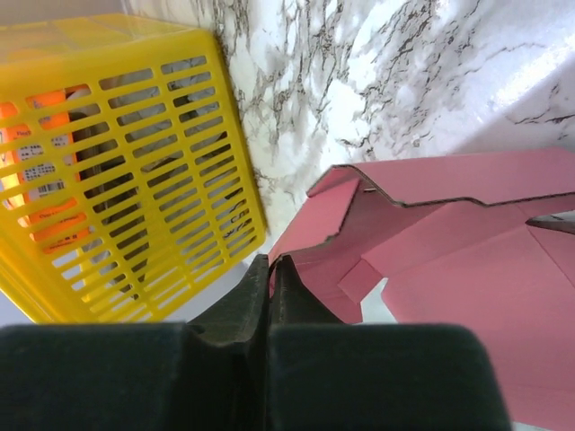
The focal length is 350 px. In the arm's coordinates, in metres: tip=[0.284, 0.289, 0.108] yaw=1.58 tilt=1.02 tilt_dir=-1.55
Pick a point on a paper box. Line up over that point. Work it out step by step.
Paper box: at (437, 228)
Going straight down, the gripper lands at: (430, 181)
Offset right in the picture ~ 0.019 m
Offset up in the picture ~ -0.012 m
Picture right, in the arm's axes = (cos(yaw), sin(yaw)) = (cos(1.58), sin(1.58)) = (-0.009, 1.000)
Picture up, in the arm's axes = (-sin(yaw), cos(yaw)) = (-1.000, -0.009)
Move = offset right * picture right + offset up * picture up = 0.019 * (-0.009, 1.000) + (-0.012) * (-1.000, -0.009) = (0.012, 0.019) m
Target = tip + move = (0.284, 0.289) + (0.012, 0.019) = (0.296, 0.308) m
Length of the move = sqrt(0.012**2 + 0.019**2) = 0.022 m
Lined up before the move (within 0.02 m)? 0.022 >= 0.02, so no
